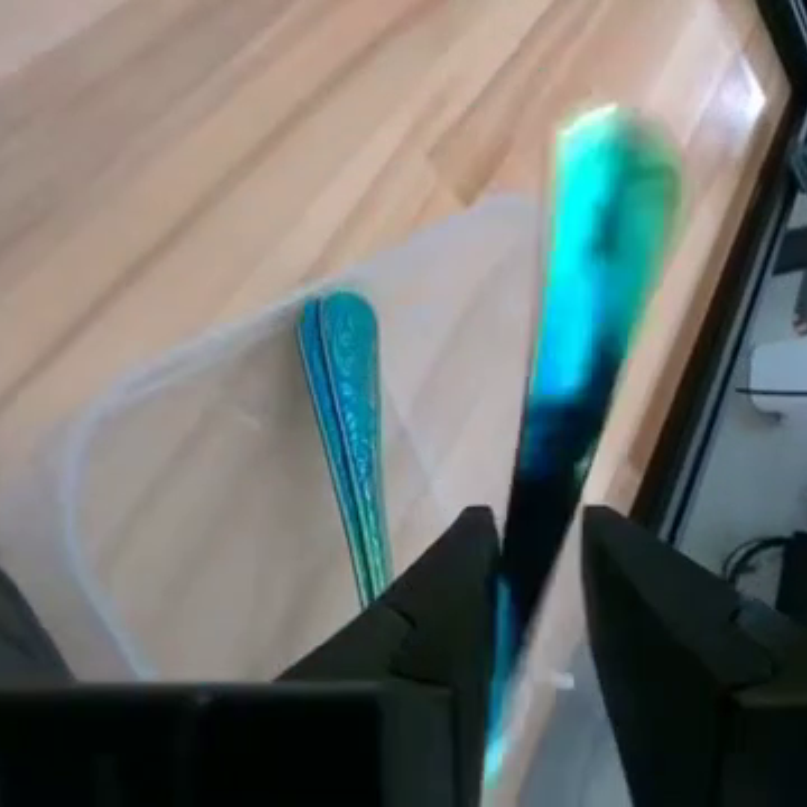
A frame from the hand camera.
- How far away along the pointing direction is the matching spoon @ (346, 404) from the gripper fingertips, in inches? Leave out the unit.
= 4.0
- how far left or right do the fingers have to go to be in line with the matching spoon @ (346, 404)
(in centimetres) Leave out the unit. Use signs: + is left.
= +4.9
